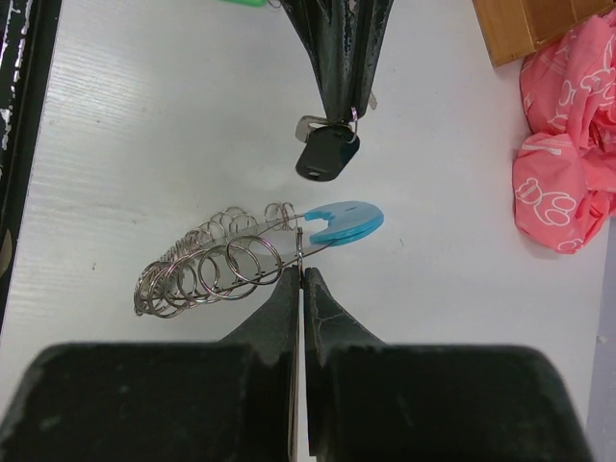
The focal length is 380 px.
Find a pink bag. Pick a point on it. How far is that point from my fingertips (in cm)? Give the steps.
Where the fingertips would meet: pixel (303, 274), depth ≈ 14.9 cm
Pink bag: pixel (565, 164), depth ≈ 39.5 cm
Ahead = object depth − fingertip depth = 39.5 − 14.9 = 24.6 cm
Right of the fingertips ≈ 27.5 cm
Down from the fingertips ≈ -8.9 cm
Distance = √(ahead² + right² + down²) = √(24.6² + 27.5² + (-8.9)²) = 38.0 cm
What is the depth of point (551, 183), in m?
0.408
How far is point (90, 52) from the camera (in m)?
0.247
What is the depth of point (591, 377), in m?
0.540
